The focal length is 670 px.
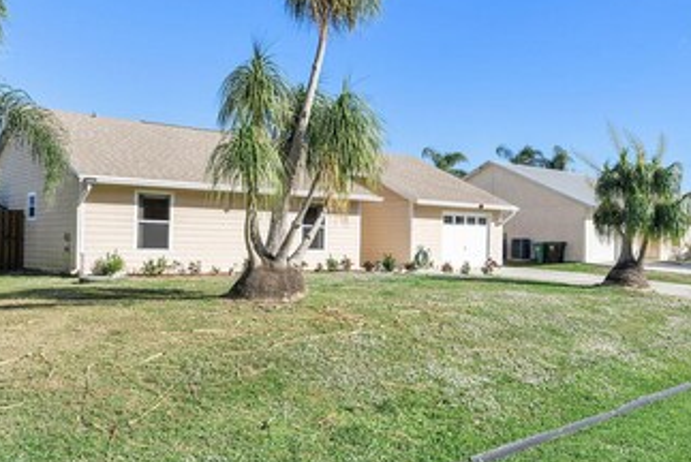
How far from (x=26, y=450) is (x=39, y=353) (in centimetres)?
263

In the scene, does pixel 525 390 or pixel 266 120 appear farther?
pixel 266 120

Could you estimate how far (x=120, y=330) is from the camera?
8.94m

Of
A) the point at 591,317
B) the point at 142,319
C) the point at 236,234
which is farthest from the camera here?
the point at 236,234

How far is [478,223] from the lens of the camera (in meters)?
24.9

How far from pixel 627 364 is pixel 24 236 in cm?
1675

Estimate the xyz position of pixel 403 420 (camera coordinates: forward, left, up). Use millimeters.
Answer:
(6293, -556, -1767)

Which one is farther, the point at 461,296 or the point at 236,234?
the point at 236,234

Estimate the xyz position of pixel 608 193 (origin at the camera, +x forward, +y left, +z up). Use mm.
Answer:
(18744, -7577, 1074)

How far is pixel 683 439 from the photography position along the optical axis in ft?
18.8

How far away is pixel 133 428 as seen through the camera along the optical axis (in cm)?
578

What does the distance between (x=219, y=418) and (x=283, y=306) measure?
4.62 meters

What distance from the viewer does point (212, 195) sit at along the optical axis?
17611 millimetres

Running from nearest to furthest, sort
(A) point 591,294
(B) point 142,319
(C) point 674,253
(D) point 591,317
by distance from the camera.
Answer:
(B) point 142,319, (D) point 591,317, (A) point 591,294, (C) point 674,253

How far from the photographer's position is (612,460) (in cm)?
513

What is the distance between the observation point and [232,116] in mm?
10973

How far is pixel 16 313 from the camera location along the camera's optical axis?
10310mm

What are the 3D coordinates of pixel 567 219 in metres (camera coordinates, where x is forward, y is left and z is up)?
(30.44, -10.36, 0.55)

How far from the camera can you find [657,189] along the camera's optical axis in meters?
18.4

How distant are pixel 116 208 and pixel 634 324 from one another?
41.2 ft

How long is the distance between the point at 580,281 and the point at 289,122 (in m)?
13.1

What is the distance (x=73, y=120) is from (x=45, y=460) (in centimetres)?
1697
